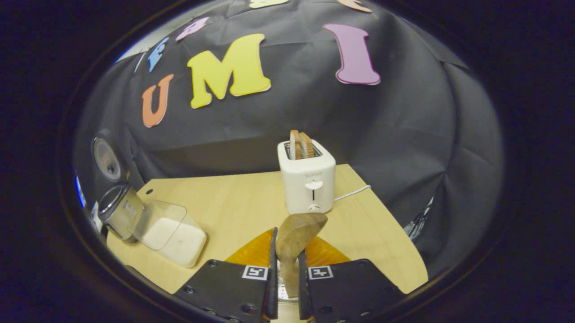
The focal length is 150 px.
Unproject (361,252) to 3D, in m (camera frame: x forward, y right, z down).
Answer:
(0.229, 0.159, 0.179)

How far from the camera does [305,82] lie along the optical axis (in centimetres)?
36.5

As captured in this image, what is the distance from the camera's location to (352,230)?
0.289m

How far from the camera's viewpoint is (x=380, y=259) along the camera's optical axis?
0.199 metres

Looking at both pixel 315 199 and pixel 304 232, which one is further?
pixel 315 199

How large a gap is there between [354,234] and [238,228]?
0.920 feet

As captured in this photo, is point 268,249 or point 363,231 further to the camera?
point 363,231

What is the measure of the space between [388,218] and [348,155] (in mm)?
320

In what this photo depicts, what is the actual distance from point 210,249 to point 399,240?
0.441 metres

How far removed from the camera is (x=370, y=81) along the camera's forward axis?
1.014 ft

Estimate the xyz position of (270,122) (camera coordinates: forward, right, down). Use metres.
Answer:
(0.467, -0.044, -0.202)

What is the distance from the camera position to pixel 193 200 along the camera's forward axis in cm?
46.8

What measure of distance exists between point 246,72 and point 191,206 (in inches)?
22.17

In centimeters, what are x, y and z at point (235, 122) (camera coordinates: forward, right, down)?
(48.7, -17.5, -21.7)

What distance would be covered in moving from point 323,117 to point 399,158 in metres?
0.342

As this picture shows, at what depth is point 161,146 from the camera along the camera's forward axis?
0.595 m

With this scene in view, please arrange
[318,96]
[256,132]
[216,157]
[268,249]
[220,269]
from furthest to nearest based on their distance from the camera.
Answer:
1. [216,157]
2. [256,132]
3. [318,96]
4. [268,249]
5. [220,269]

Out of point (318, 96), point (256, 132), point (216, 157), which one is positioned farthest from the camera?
point (216, 157)

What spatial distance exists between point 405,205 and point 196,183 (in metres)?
0.954

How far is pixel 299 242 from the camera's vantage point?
0.083 meters

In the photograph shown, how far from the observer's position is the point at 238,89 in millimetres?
415

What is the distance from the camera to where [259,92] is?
412mm

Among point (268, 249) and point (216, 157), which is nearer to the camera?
point (268, 249)
